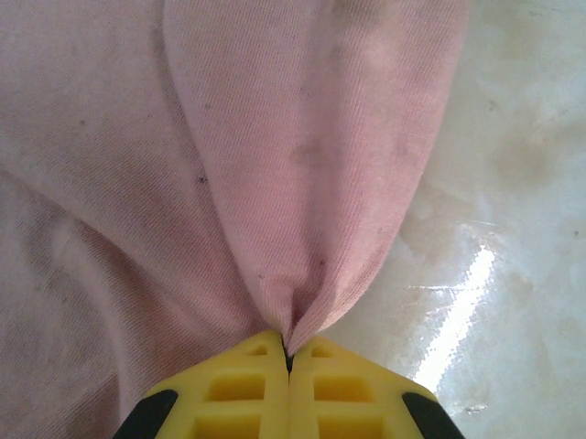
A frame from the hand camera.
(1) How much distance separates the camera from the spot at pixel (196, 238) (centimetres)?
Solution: It's 9.4 centimetres away.
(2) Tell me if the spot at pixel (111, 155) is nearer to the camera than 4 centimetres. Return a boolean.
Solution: False
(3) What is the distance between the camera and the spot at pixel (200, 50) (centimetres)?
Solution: Its depth is about 9.5 centimetres.
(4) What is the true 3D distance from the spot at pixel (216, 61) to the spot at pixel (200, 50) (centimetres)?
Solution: Around 0.5 centimetres.
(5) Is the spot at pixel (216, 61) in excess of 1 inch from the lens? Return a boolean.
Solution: True
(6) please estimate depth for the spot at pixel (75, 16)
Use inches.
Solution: The depth is 4.2 inches.
